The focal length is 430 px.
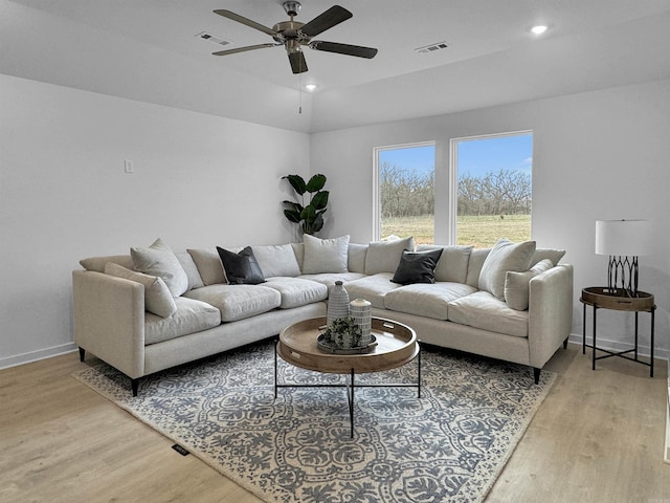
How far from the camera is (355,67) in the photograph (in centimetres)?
418

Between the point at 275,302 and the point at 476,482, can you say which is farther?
the point at 275,302

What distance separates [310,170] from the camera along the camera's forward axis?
6.34 metres

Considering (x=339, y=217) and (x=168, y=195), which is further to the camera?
(x=339, y=217)

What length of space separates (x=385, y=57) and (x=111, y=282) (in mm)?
2929

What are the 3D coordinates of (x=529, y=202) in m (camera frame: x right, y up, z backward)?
(2.06, 0.52, -4.60)

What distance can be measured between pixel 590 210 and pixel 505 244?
0.88 metres

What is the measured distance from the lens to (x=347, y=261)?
5.35m

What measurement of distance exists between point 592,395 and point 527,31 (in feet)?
8.84

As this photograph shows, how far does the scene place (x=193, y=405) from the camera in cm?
288

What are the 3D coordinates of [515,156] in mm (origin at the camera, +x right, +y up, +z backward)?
(1947, 1022, -4668)

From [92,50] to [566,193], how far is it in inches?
175

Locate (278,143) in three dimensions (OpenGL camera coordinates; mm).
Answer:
(-754, 1459, -5828)

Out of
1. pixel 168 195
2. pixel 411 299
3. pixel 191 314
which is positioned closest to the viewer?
pixel 191 314

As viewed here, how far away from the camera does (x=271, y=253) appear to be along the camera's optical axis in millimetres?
4934

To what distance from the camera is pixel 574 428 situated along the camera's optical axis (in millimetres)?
2562

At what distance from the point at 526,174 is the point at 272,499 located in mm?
4027

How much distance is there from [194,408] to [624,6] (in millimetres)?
3846

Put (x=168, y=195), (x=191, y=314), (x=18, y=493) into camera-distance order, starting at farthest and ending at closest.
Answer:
(x=168, y=195)
(x=191, y=314)
(x=18, y=493)

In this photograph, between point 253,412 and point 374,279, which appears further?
point 374,279

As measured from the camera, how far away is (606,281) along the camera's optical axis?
4.09 metres

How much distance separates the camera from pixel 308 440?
2.42m

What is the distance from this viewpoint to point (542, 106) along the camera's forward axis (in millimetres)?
4328
